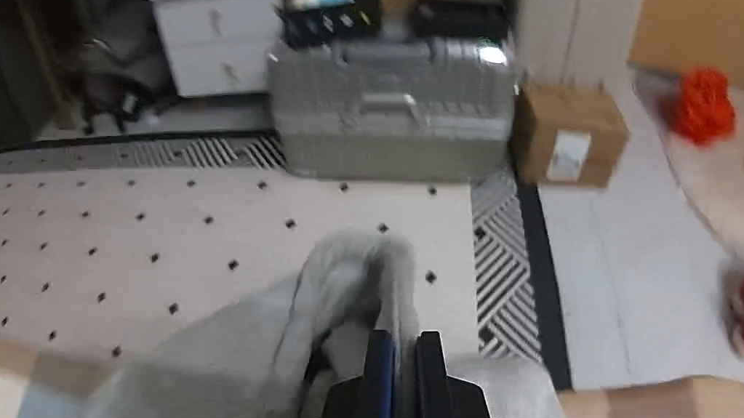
Guess the length of the silver suitcase at x=391, y=107. Answer in m.
Answer:
Around 0.509 metres.
Work out how far the cardboard box at x=573, y=137 is from the camera's viewpoint. Answer in m.
Answer:
Around 0.930 metres.
Compute the depth of the silver suitcase at x=391, y=107 in camera coordinates. Answer in m.
Answer:
Around 0.882 metres.
